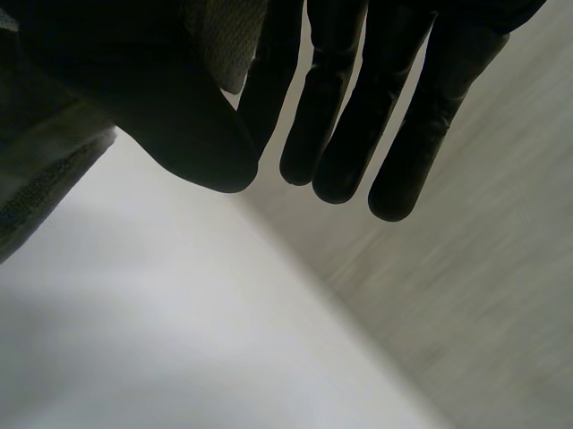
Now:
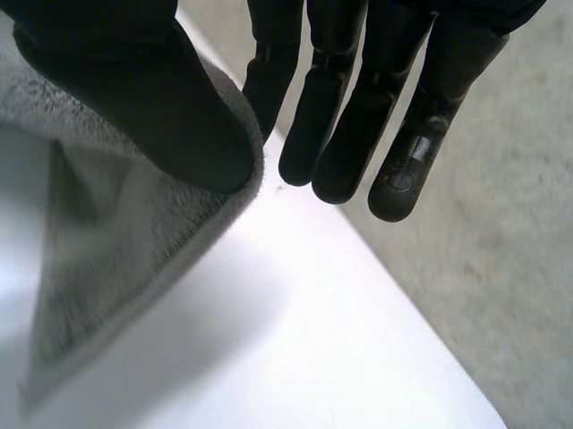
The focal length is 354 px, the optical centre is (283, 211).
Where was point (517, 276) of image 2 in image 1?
out of view
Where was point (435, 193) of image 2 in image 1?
[510, 362]
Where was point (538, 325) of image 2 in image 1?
out of view
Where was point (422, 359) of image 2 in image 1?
out of view
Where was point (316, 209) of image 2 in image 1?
[381, 386]
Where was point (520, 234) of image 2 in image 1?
out of view
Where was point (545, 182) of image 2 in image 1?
out of view
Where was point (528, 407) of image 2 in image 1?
out of view
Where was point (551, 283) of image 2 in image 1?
out of view
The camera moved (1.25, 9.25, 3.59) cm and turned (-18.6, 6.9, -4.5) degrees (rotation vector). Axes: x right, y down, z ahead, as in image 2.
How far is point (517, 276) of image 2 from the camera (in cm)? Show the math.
In image 1: out of view, so can't triangulate
Depth: about 52.4 cm
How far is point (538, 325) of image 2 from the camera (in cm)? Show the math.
In image 1: out of view, so can't triangulate
Depth: about 51.9 cm
